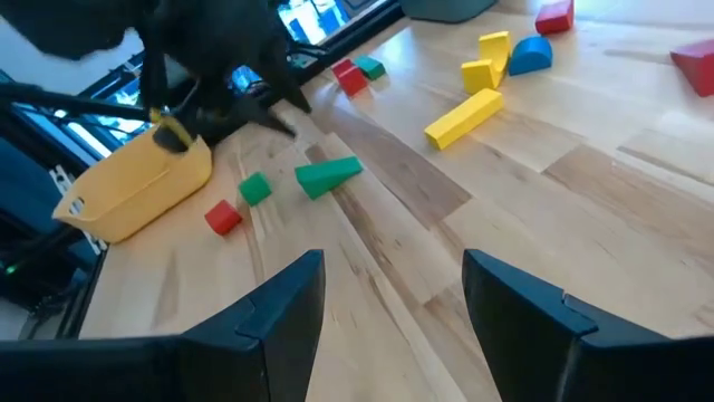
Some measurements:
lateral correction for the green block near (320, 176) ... Left
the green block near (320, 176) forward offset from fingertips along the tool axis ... 25cm
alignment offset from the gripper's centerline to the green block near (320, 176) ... 5cm to the left, then 5cm down
